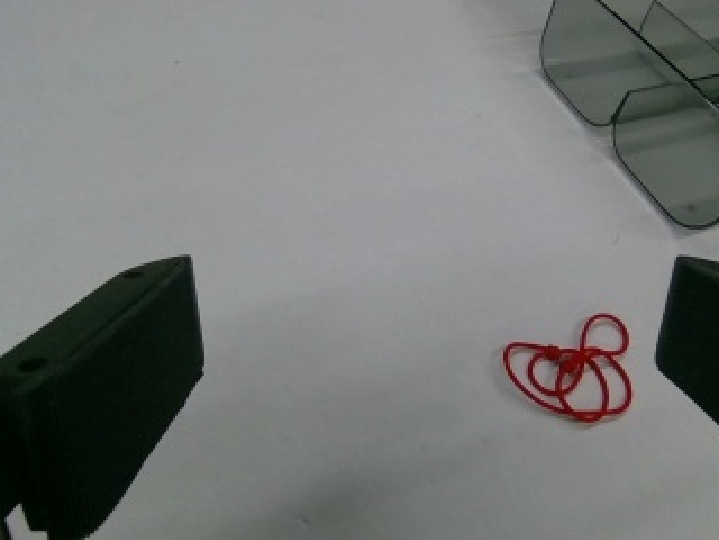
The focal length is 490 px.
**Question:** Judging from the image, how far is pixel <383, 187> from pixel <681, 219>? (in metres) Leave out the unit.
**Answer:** 0.116

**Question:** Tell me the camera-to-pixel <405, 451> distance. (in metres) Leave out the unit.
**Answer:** 0.134

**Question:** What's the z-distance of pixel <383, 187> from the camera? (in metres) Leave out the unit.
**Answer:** 0.189

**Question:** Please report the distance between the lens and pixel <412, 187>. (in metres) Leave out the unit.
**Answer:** 0.190

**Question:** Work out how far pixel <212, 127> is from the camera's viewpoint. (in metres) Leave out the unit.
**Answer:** 0.206

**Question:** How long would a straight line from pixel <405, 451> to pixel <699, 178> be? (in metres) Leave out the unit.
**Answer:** 0.140

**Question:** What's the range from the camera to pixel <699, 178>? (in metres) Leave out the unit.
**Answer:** 0.165

